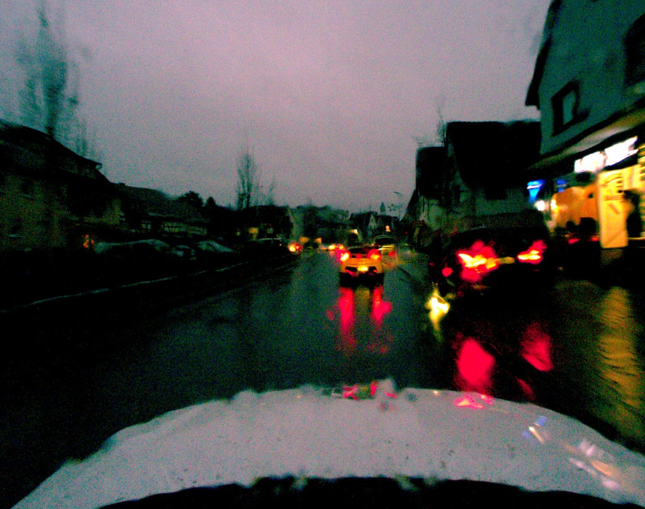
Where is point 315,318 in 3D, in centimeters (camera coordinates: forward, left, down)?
(790, 15, 124)

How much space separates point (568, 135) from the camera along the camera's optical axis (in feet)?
38.0

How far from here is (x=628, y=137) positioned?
8.50 m

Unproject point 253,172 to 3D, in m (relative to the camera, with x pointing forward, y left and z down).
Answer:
(21.96, 3.83, -4.46)

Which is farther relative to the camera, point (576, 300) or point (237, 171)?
point (237, 171)

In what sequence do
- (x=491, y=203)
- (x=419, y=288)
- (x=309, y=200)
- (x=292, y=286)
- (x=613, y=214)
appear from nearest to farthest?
(x=613, y=214) → (x=419, y=288) → (x=292, y=286) → (x=491, y=203) → (x=309, y=200)

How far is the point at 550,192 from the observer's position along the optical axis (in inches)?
518

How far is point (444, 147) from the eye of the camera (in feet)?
43.1

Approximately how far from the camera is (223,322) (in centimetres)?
772

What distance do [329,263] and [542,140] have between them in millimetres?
8864

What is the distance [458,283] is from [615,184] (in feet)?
18.5

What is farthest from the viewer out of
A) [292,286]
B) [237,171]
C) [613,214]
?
[237,171]

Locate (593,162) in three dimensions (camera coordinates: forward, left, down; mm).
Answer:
(9940, -7165, -2385)

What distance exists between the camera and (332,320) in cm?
777

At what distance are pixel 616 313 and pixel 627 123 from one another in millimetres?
4196

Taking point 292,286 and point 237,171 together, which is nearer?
point 292,286

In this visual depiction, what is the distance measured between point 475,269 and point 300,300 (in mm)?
4486

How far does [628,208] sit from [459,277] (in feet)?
15.0

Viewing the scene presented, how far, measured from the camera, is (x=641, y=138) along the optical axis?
26.8ft

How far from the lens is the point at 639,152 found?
848cm

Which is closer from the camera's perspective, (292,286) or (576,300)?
(576,300)

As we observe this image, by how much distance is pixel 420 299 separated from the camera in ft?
33.4

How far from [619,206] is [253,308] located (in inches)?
386
